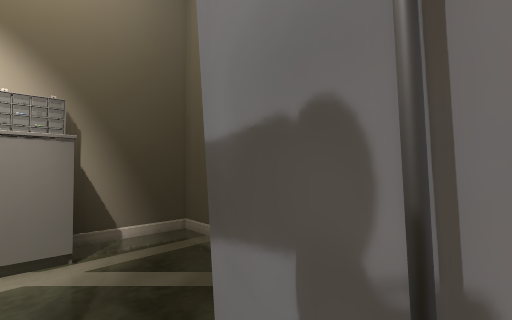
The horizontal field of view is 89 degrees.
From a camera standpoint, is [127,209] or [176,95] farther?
[176,95]

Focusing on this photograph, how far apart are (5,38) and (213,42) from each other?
236.2 centimetres

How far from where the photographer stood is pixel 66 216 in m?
1.694

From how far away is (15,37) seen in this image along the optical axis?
1923mm

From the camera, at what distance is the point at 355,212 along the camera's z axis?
0.766 feet

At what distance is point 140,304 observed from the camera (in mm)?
1186

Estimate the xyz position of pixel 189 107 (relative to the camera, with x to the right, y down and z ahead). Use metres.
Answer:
(-0.709, -0.560, 2.778)

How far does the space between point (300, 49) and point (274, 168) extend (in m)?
0.138

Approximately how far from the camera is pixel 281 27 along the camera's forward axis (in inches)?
11.82

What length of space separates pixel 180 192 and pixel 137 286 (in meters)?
1.427

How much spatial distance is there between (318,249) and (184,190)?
265.5 centimetres

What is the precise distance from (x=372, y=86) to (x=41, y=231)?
2051mm

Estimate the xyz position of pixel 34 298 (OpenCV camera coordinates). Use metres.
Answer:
(-1.064, 0.665, 1.252)

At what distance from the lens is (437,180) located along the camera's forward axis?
0.180m

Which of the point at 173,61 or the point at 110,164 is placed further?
the point at 173,61

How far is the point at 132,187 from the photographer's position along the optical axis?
243.2 cm

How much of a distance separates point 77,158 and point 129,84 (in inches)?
31.84

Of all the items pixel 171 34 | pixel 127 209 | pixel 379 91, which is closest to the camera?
pixel 379 91

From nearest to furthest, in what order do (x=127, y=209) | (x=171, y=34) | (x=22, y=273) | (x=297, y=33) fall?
1. (x=297, y=33)
2. (x=22, y=273)
3. (x=127, y=209)
4. (x=171, y=34)

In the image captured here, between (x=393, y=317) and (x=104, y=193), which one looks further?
(x=104, y=193)

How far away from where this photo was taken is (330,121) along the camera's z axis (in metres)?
0.251

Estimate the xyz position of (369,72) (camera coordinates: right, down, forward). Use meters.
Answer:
(0.094, -0.072, 0.216)

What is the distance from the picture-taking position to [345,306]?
247 millimetres
